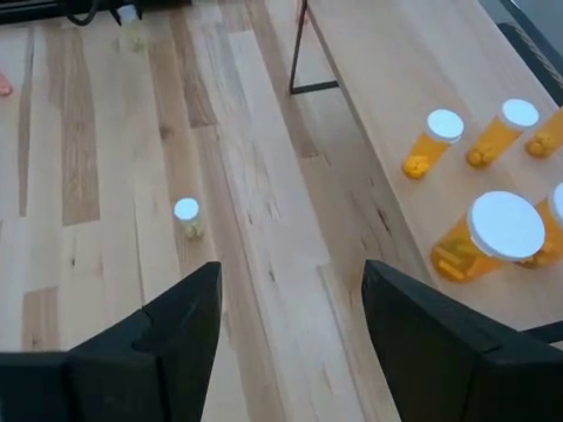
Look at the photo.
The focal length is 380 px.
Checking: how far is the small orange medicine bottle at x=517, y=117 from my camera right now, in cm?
approx. 28.1 cm
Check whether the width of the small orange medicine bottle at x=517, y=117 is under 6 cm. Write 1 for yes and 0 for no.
1
